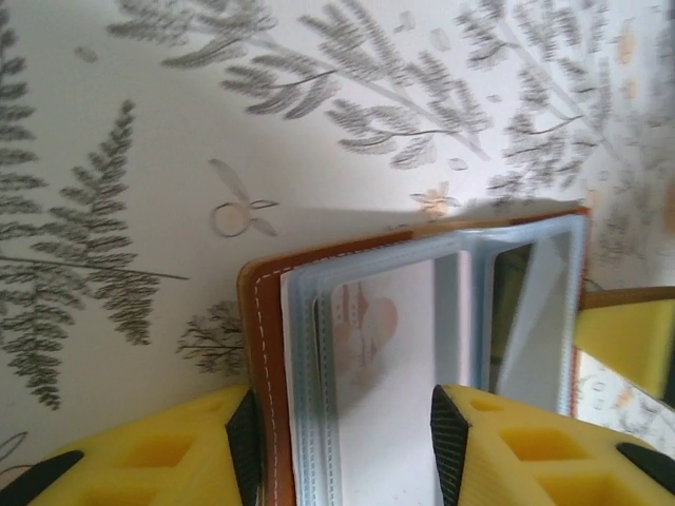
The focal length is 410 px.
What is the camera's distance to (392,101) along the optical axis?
0.114 meters

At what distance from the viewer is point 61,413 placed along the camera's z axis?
8.1 cm

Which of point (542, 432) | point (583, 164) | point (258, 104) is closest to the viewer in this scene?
point (542, 432)

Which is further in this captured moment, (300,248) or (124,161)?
(300,248)

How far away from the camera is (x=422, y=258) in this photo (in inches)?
4.78

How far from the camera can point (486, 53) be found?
13.2 cm

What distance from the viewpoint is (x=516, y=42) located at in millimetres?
139

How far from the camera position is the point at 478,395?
8.1 cm

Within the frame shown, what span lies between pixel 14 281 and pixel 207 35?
0.061 metres

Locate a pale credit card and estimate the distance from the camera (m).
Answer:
(390, 380), 0.121 m

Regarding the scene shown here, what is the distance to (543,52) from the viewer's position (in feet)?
0.484

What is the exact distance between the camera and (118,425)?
87mm

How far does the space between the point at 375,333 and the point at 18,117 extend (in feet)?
0.300

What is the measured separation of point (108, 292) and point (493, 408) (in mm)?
79

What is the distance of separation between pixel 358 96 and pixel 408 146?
2.2 centimetres

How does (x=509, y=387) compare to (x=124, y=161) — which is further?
(x=509, y=387)

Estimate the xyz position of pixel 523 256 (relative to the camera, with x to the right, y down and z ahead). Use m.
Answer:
(0.066, 0.001, 0.148)

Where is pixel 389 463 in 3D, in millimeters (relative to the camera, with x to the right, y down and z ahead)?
(15, 64, 124)
